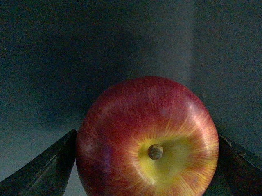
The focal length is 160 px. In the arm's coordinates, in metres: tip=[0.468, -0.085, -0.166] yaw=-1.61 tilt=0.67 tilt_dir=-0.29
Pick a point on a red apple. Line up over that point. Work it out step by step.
Red apple: pixel (147, 141)
Spot straight below the gripper: (143, 136)
Error right in the picture ≈ -0.007 m (measured parallel to the ground, though from here the point appears right of the landing spot)
Error up in the picture ≈ 0.001 m
Picture right, in the arm's axes = (cos(yaw), sin(yaw)) = (cos(-1.61), sin(-1.61)) = (-0.039, -0.999)
Picture up, in the arm's axes = (-sin(yaw), cos(yaw)) = (0.999, -0.039)
Move = error right · picture right + error up · picture up = -0.007 · (-0.039, -0.999) + 0.001 · (0.999, -0.039) = (0.001, 0.007) m
Goal = tip + move = (0.468, -0.085) + (0.001, 0.007) = (0.469, -0.078) m
Distance to move = √(0.001² + 0.007²) = 0.007 m
Lined up already (within 0.02 m)? 0.007 < 0.02, so yes
